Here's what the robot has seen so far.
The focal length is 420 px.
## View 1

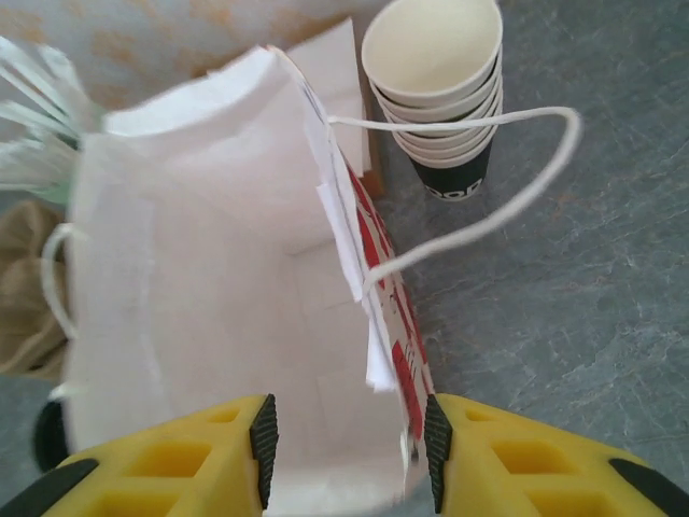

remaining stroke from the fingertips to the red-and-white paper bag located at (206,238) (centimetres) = 21.6
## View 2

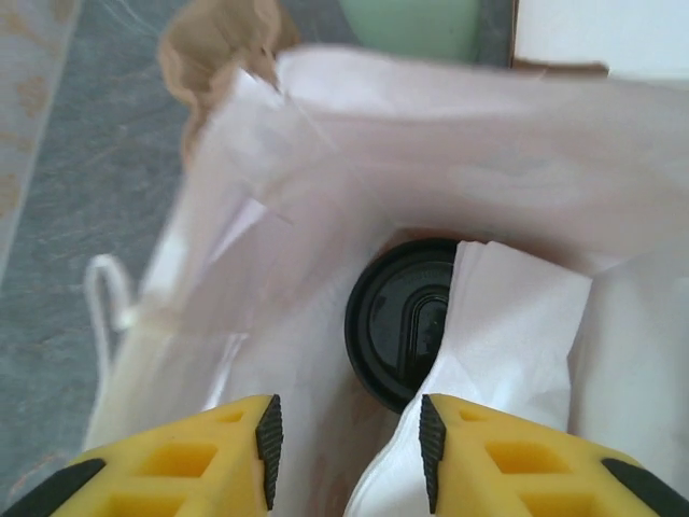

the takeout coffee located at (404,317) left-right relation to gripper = right
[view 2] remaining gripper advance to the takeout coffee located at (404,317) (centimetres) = 9.6
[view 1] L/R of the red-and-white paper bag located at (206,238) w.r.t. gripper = left
